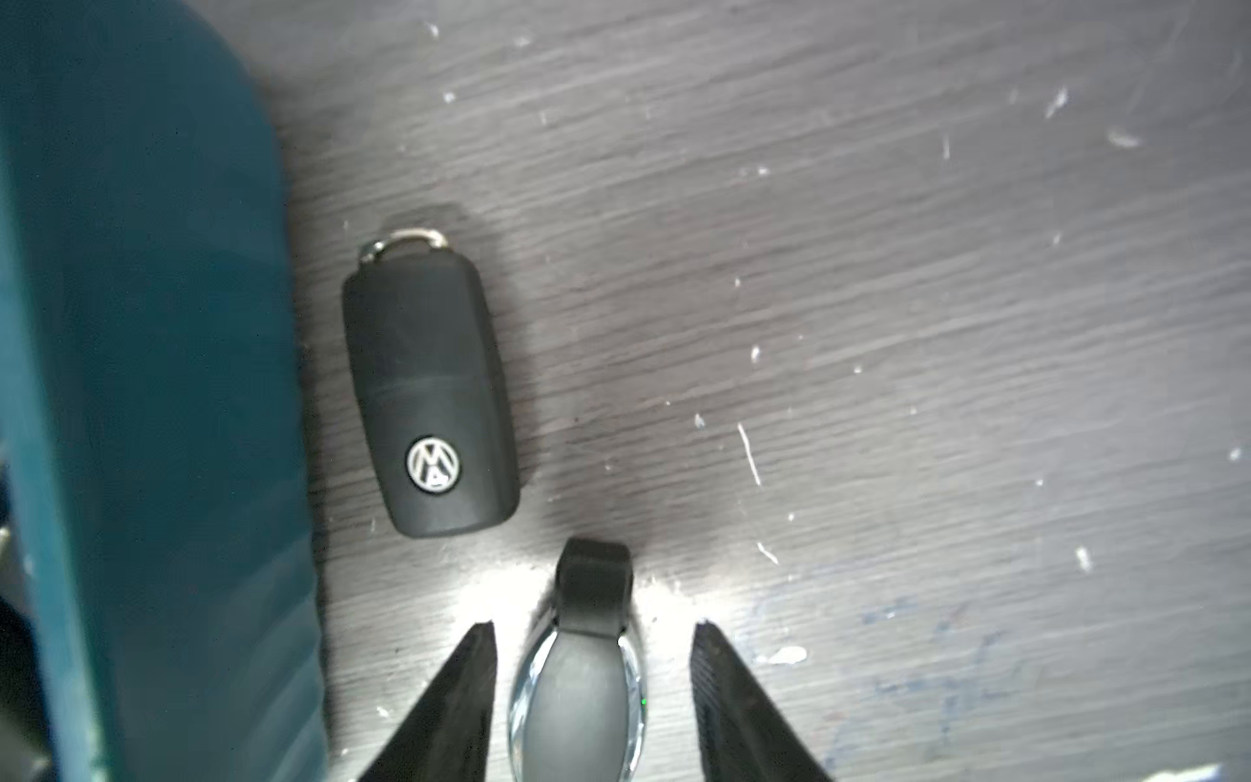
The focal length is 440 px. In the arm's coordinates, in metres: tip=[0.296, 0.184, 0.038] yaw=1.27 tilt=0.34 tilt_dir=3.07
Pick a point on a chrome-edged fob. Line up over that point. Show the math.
Chrome-edged fob: pixel (580, 698)
Spot straight below the gripper: (615, 608)
Offset right in the picture ≈ -0.008 m
Offset up in the picture ≈ -0.020 m
Picture right, in the arm's axes = (cos(yaw), sin(yaw)) = (cos(1.27), sin(1.27)) = (0.296, 0.955)
Picture up, in the arm's axes = (-sin(yaw), cos(yaw)) = (-0.955, 0.296)
Move = offset right × picture right + offset up × picture up = -0.008 × (0.296, 0.955) + (-0.020) × (-0.955, 0.296) = (0.017, -0.014) m
Goal = tip + move = (0.296, 0.184) + (0.017, -0.014) = (0.313, 0.170) m
Length of the move = √(0.017² + (-0.014)²) = 0.022 m
Lined up before the move (within 0.02 m)? 0.022 ≥ 0.02, so no
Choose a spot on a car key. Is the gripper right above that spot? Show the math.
Car key: pixel (423, 354)
Spot straight below the gripper: (615, 608)
Offset right in the picture ≈ -0.045 m
Offset up in the picture ≈ 0.058 m
Picture right, in the arm's axes = (cos(yaw), sin(yaw)) = (cos(1.27), sin(1.27)) = (0.296, 0.955)
Picture up, in the arm's axes = (-sin(yaw), cos(yaw)) = (-0.955, 0.296)
Move = offset right × picture right + offset up × picture up = -0.045 × (0.296, 0.955) + 0.058 × (-0.955, 0.296) = (-0.069, -0.026) m
Goal = tip + move = (0.296, 0.184) + (-0.069, -0.026) = (0.227, 0.158) m
Length of the move = √((-0.069)² + (-0.026)²) = 0.074 m
Lined up (within 0.02 m)? 0.074 ≥ 0.02, so no
